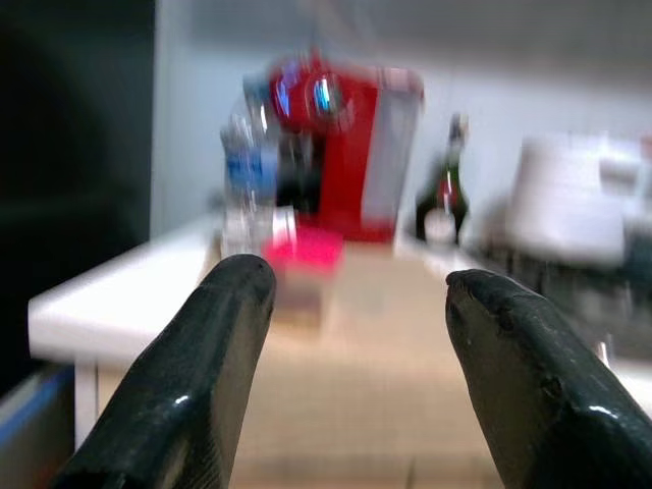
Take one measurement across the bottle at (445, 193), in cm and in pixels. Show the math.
True size ≈ 24.0 cm
Opposite edges: (432, 243), (465, 117)
Apparent size = √((465 − 432)² + (243 − 117)²) = 130 px
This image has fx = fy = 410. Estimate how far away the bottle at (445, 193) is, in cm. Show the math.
Distance = focal length × true size / apparent size = 410 × 24.0 / 130 = 75.7 cm
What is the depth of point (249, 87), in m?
0.71
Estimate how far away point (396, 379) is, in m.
0.31
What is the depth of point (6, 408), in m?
0.33
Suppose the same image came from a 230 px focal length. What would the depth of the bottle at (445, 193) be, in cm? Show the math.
Distance = focal length × true size / apparent size = 230 × 24.0 / 130 = 42.5 cm
